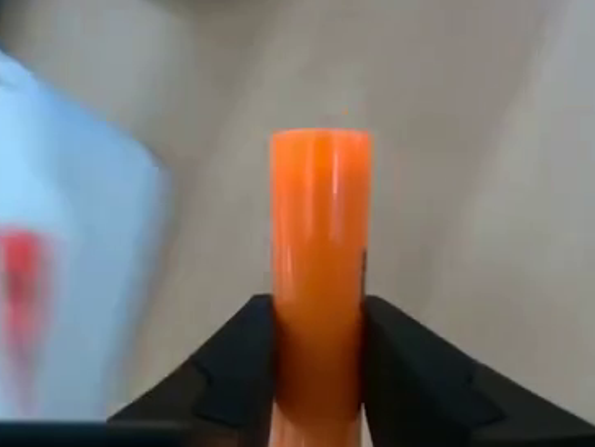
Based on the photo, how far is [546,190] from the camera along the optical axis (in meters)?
0.177

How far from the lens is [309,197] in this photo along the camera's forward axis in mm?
90

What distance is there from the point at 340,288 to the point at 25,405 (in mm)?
191

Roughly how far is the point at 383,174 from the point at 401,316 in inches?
4.08

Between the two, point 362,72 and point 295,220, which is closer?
point 295,220

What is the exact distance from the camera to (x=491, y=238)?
18.1cm

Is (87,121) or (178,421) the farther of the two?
(87,121)

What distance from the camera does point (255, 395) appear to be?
0.232ft

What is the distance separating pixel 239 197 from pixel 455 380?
0.149 m

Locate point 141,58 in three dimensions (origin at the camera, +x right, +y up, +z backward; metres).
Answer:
(-0.069, 0.073, -0.231)

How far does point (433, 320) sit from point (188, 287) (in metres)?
0.095

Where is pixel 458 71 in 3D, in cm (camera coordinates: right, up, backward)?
(5.6, 5.3, -19.0)

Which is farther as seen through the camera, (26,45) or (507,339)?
(26,45)

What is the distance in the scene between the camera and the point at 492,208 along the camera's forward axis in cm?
18.2

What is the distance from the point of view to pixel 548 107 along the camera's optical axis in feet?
0.590

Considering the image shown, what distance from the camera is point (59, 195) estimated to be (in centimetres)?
22.9

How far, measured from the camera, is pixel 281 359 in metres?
0.095

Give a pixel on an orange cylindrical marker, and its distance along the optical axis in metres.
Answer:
[319,251], 0.091 metres
